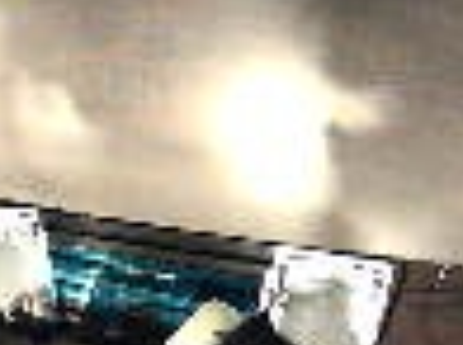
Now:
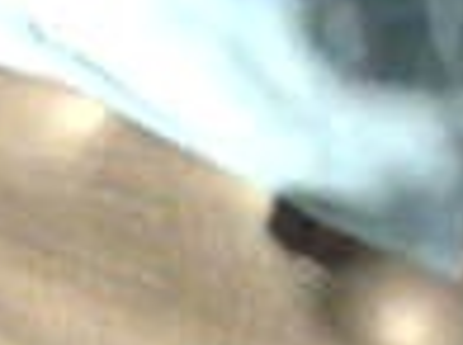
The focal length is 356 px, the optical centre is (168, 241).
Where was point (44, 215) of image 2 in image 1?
[118, 2]
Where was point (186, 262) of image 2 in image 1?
[201, 0]
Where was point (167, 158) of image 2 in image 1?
out of view
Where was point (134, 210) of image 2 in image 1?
out of view
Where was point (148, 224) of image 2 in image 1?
out of view
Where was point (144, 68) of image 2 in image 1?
out of view
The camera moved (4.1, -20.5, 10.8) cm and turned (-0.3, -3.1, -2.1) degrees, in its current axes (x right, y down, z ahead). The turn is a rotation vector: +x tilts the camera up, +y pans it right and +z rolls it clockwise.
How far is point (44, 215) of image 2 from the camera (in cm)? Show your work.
In image 1: (118, 2)
Lens distortion: too large to triangulate
Depth: about 17.5 cm
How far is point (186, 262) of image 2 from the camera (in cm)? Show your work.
In image 1: (201, 0)
Lens distortion: too large to triangulate
Depth: about 14.4 cm
